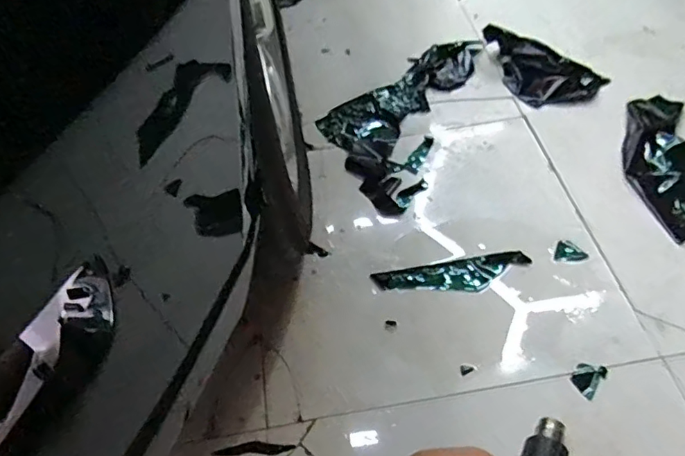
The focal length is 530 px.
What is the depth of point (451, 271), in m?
0.921
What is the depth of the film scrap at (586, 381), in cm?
80.2
